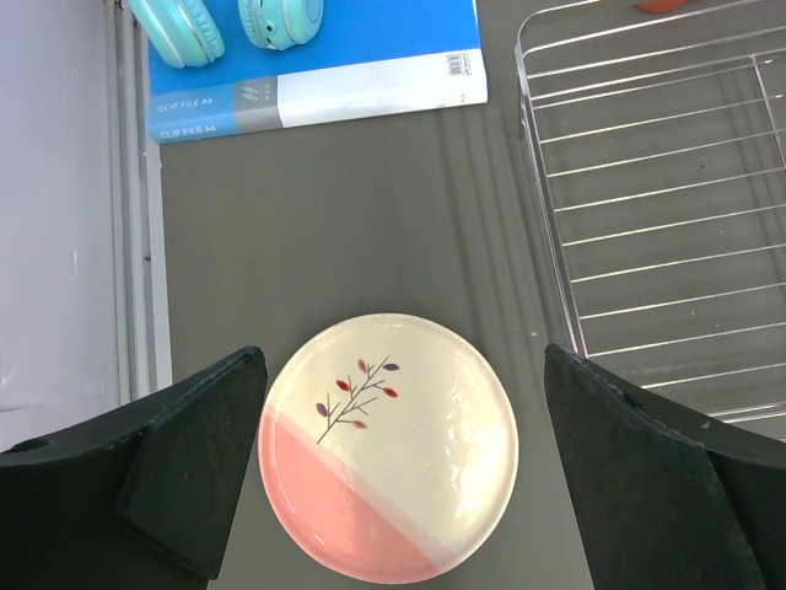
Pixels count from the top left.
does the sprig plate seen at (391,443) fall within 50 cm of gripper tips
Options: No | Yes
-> Yes
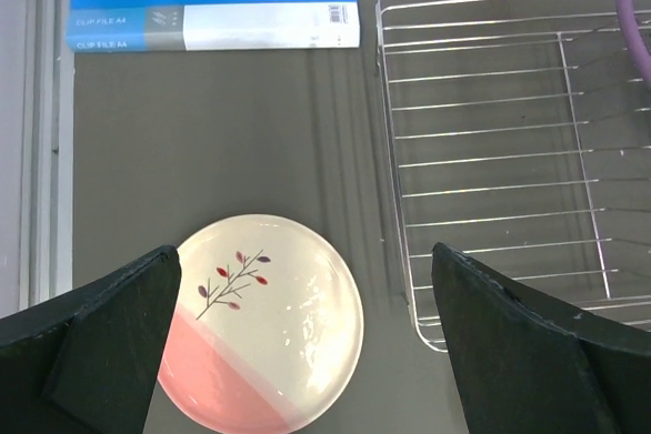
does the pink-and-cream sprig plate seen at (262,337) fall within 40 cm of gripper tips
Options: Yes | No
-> Yes
